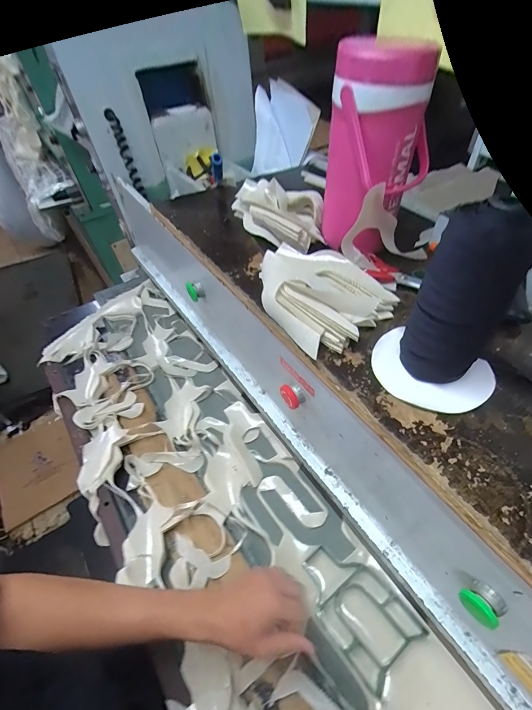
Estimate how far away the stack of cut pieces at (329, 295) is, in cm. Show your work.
Edges: (266, 251), (356, 341)
Real span ≈ 17.1 cm
Span in the image = √((356 - 266)² + (341 - 251)²) = 127 px
Focal length ≈ 330 px
Distance from the camera = focal length × real span / span in the image = 330 × 17.1 / 127 = 44.4 cm
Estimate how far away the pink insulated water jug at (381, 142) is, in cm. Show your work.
Edges: (359, 36), (337, 249)
Real span ≈ 30.2 cm
Span in the image = √((359 - 337)² + (249 - 36)²) = 214 px
Distance from the camera = focal length × real span / span in the image = 330 × 30.2 / 214 = 46.6 cm
